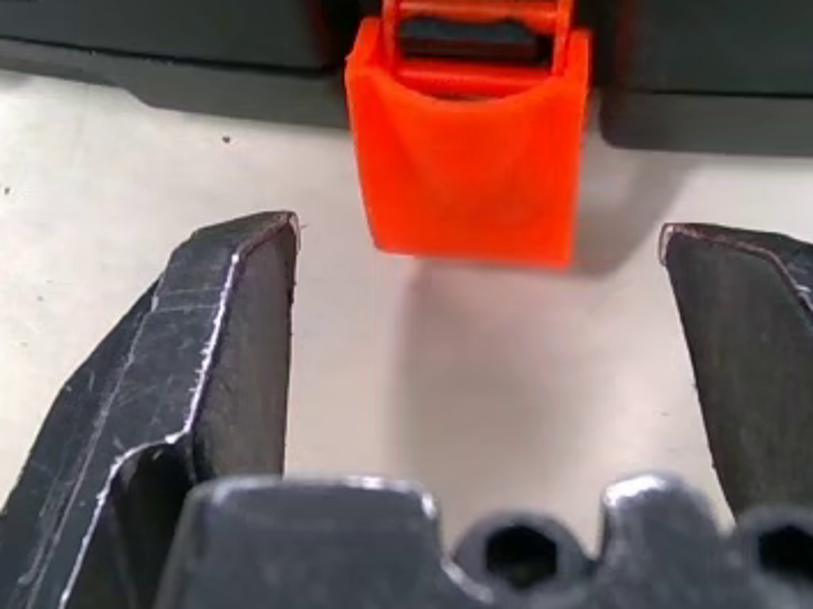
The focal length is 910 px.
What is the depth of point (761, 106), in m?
0.110
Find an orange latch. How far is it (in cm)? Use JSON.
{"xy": [465, 141], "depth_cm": 9.9}
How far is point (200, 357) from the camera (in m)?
0.068
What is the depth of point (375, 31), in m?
0.100
